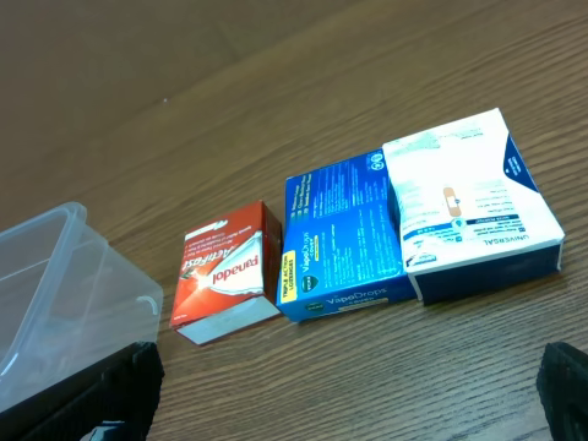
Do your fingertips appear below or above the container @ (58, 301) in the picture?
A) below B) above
A
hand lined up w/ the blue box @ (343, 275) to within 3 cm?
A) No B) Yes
A
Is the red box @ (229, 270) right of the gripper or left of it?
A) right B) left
B
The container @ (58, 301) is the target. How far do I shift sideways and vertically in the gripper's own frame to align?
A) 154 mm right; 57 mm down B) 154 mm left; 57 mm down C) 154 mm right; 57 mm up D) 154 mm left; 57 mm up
B
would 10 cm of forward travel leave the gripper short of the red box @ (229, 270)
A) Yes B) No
A
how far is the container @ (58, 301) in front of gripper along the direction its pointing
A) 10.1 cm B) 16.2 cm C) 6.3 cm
A
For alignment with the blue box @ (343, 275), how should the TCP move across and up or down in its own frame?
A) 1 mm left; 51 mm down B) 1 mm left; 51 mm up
A
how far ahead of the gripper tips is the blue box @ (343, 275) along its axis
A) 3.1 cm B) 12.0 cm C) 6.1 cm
B
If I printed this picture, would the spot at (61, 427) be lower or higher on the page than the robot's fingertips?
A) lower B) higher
A
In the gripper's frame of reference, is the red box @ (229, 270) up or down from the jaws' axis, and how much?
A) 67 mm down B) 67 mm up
A
